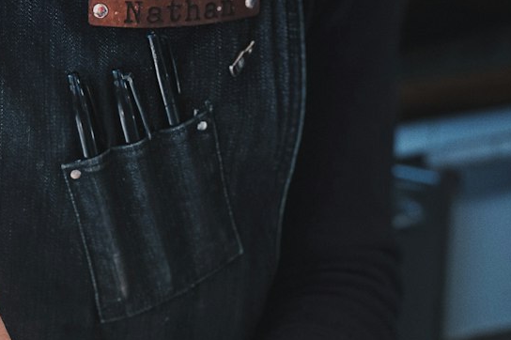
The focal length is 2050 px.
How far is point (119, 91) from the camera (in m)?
1.039
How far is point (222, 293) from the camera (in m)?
1.112
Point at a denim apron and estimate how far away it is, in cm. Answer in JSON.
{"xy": [59, 220], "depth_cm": 104.4}
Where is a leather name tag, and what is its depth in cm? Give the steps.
Location: (174, 8)
Endpoints: (89, 13), (258, 3)
Span in pixels = √((258 - 89)² + (13 - 3)²) = 169 px
True span ≈ 8.6 cm
Distance from the camera = focal length · true span / span in pixels = 2050 · 8.6 / 169 = 104.3 cm
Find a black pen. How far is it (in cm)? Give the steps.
Location: (166, 76)
Endpoints: (157, 31), (177, 125)
Span in pixels = √((177 - 157)² + (125 - 31)²) = 96 px
True span ≈ 4.9 cm
Distance from the camera = focal length · true span / span in pixels = 2050 · 4.9 / 96 = 104.6 cm
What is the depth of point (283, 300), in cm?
116.1
